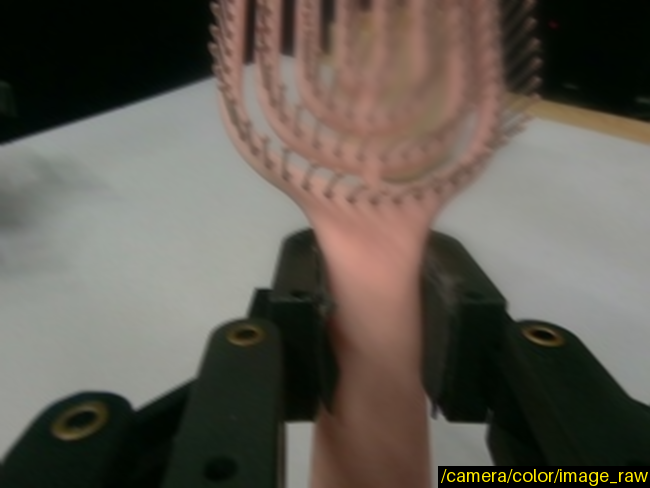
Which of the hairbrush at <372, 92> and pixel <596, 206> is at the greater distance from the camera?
pixel <596, 206>

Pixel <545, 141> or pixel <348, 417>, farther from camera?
pixel <545, 141>

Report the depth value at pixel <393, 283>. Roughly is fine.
8 cm

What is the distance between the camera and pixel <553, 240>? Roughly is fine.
28 cm

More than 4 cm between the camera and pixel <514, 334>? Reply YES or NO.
YES

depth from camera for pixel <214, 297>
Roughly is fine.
26 cm

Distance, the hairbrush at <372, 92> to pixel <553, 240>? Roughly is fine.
24 cm

